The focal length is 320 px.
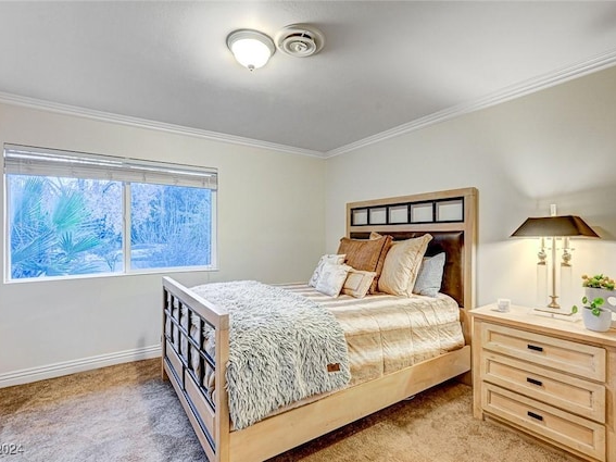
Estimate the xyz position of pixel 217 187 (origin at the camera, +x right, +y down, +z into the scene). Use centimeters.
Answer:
(-105, -51, 377)

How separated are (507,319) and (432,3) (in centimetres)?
191

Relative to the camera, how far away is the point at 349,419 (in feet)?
6.50

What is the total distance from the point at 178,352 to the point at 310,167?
9.78 feet

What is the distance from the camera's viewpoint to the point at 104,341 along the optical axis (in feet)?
10.3

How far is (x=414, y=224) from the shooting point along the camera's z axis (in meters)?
3.33

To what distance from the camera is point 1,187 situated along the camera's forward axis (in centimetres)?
272

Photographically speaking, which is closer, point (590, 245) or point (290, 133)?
point (590, 245)

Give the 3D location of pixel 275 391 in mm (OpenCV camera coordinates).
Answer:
(-165, 816, 1643)

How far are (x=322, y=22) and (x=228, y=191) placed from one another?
240cm

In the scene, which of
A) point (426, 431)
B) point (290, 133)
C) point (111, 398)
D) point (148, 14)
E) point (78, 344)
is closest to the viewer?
point (148, 14)

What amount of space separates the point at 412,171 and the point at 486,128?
2.63 ft

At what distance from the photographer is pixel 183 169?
3.58m

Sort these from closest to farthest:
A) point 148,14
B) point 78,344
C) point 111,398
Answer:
point 148,14 → point 111,398 → point 78,344

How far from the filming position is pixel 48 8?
168 centimetres

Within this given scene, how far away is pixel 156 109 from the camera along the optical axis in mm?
2993

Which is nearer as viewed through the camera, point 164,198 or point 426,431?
point 426,431

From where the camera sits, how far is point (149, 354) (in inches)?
132

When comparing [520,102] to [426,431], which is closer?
[426,431]

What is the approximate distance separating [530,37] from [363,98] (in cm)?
120

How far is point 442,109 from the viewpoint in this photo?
3005mm

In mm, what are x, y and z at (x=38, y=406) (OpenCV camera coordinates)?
(-1993, 1294, 2403)

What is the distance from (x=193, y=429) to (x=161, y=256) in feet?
6.56
